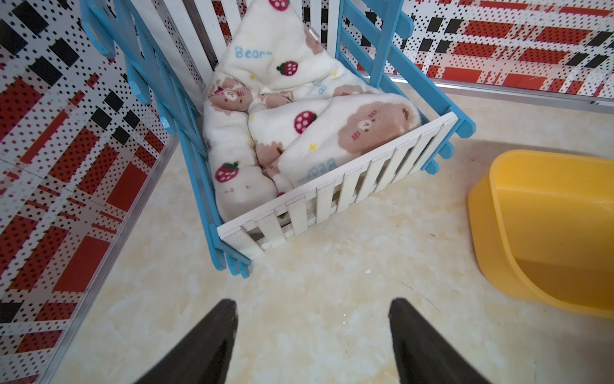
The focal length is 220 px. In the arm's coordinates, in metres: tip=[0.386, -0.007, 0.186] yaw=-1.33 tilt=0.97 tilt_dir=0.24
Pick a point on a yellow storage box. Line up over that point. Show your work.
Yellow storage box: pixel (542, 199)
Going straight down, the gripper lands at: (309, 313)
Gap right in the picture ≈ 0.322 m
Gap up in the picture ≈ 0.130 m
Picture right, in the arm's axes = (cos(yaw), sin(yaw)) = (cos(-1.33), sin(-1.33)) = (0.238, -0.971)
Picture up, in the arm's axes = (-sin(yaw), cos(yaw)) = (0.971, 0.238)
Move = gap right × picture right + gap up × picture up = 0.322 × (0.238, -0.971) + 0.130 × (0.971, 0.238) = (0.203, -0.282) m
New position = tip + move = (0.386, -0.007) + (0.203, -0.282) = (0.589, -0.289) m
Distance to move = √(0.203² + (-0.282)²) = 0.347 m
Lined up to begin with (within 0.02 m)? 0.347 ≥ 0.02, so no
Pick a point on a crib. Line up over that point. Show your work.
Crib: pixel (240, 239)
Going straight down, the gripper lands at: (309, 313)
Gap right in the picture ≈ -0.067 m
Gap up in the picture ≈ 0.059 m
Picture right, in the arm's axes = (cos(yaw), sin(yaw)) = (cos(-1.33), sin(-1.33)) = (0.238, -0.971)
Picture up, in the arm's axes = (-sin(yaw), cos(yaw)) = (0.971, 0.238)
Move = gap right × picture right + gap up × picture up = -0.067 × (0.238, -0.971) + 0.059 × (0.971, 0.238) = (0.041, 0.079) m
New position = tip + move = (0.386, -0.007) + (0.041, 0.079) = (0.427, 0.072) m
Distance to move = √(0.041² + 0.079²) = 0.089 m
Lined up to begin with (within 0.02 m)? 0.089 ≥ 0.02, so no
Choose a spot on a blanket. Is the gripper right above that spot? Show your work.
Blanket: pixel (295, 116)
Going straight down, the gripper lands at: (309, 313)
Gap right in the picture ≈ -0.019 m
Gap up in the picture ≈ 0.209 m
Picture right, in the arm's axes = (cos(yaw), sin(yaw)) = (cos(-1.33), sin(-1.33)) = (0.238, -0.971)
Picture up, in the arm's axes = (-sin(yaw), cos(yaw)) = (0.971, 0.238)
Move = gap right × picture right + gap up × picture up = -0.019 × (0.238, -0.971) + 0.209 × (0.971, 0.238) = (0.198, 0.068) m
New position = tip + move = (0.386, -0.007) + (0.198, 0.068) = (0.584, 0.061) m
Distance to move = √(0.198² + 0.068²) = 0.209 m
Lined up (within 0.02 m)? 0.209 ≥ 0.02, so no
